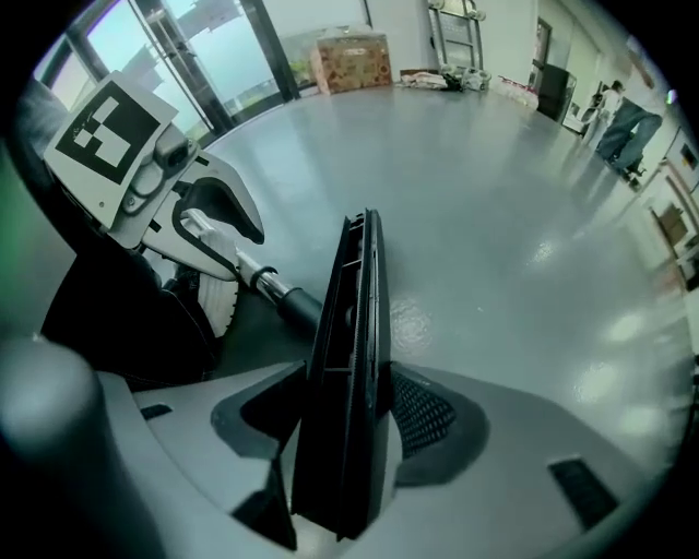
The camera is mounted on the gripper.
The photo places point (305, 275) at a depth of 22.2 centimetres.
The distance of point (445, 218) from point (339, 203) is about 17.3 centimetres.
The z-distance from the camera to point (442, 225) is 21.3 centimetres.
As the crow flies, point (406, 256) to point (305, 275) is 13.7 centimetres.
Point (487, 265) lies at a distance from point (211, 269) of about 31.7 centimetres.
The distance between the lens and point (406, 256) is 20.4 centimetres.
